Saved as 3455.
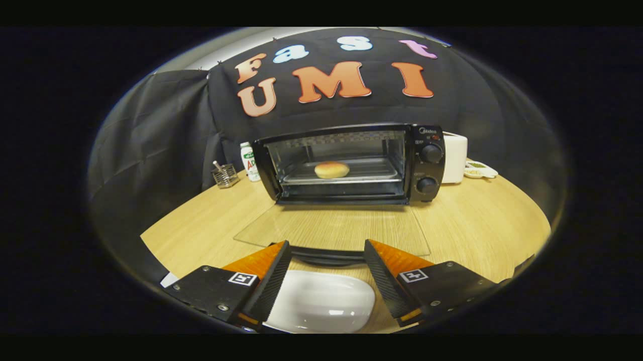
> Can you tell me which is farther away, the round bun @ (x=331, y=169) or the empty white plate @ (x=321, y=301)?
the round bun
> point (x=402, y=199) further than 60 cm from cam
nope
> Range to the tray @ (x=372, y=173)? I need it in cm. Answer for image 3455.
32.3 cm
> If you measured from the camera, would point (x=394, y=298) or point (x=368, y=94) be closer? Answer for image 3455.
point (x=394, y=298)
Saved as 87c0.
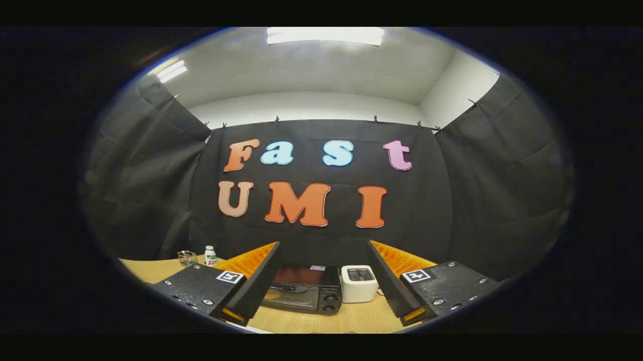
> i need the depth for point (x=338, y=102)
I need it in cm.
174.7 cm
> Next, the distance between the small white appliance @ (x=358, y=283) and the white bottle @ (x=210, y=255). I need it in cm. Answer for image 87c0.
62.1 cm
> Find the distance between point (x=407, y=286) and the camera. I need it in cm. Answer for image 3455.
6.4 cm
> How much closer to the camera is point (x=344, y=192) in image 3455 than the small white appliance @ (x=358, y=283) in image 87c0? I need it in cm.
11.1 cm
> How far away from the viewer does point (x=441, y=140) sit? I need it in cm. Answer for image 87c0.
103.3 cm
